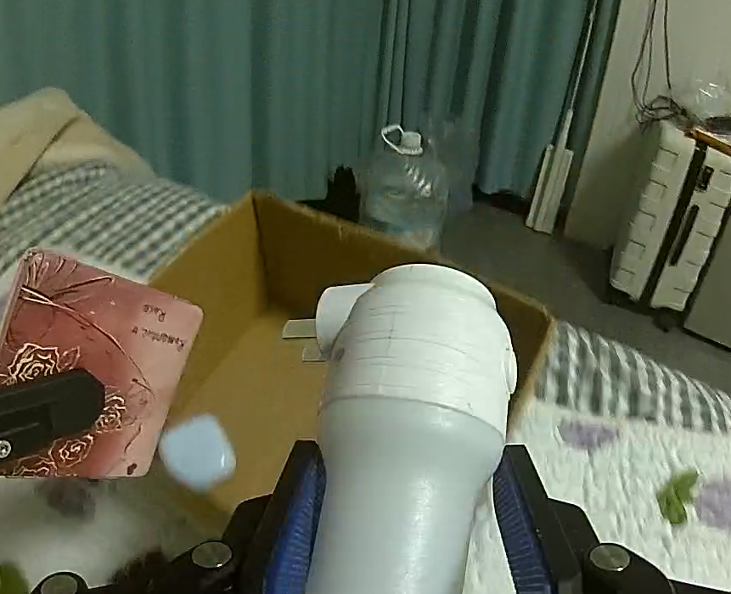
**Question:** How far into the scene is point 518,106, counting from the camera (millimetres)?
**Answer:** 1837 millimetres

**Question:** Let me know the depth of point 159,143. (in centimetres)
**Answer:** 126 centimetres

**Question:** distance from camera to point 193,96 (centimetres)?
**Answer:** 127 centimetres

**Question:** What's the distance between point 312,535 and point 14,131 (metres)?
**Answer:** 0.80 metres

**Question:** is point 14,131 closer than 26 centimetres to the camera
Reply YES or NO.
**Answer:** NO

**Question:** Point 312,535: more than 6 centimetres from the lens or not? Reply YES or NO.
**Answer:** YES

